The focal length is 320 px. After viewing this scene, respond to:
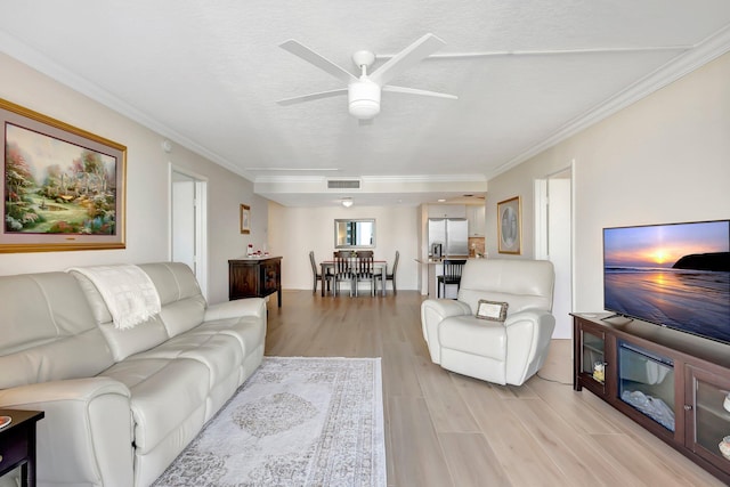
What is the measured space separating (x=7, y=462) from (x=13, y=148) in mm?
1717

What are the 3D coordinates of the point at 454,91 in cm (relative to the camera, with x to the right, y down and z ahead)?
(67, -114, 244)

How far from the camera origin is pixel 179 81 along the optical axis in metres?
2.28

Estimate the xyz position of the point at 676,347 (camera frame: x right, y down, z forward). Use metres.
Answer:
(1.75, 0.58, 1.83)

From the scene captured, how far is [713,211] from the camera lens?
1.87 metres

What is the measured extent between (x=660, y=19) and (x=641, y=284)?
5.02ft

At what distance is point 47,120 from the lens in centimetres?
206

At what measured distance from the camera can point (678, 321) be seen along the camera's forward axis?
6.23 feet

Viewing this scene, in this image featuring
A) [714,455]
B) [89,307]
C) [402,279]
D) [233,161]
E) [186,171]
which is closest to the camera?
[714,455]

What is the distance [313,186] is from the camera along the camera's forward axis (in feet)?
18.7

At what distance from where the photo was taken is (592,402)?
2441 mm

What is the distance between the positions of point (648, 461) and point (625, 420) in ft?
1.49

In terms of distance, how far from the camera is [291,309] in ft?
19.0

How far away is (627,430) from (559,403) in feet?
1.39

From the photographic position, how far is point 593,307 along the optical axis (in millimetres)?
2920

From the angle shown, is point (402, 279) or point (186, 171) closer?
point (186, 171)

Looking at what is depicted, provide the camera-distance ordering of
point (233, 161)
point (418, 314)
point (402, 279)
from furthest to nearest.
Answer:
point (402, 279) > point (418, 314) > point (233, 161)

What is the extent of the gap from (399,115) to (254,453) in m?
2.74

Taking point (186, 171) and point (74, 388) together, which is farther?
point (186, 171)

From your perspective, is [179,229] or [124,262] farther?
[179,229]

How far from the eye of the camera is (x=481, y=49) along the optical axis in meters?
1.89

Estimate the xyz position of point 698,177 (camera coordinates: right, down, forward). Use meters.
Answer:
(2.01, -0.40, 1.96)

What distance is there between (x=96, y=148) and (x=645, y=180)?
4.05 m
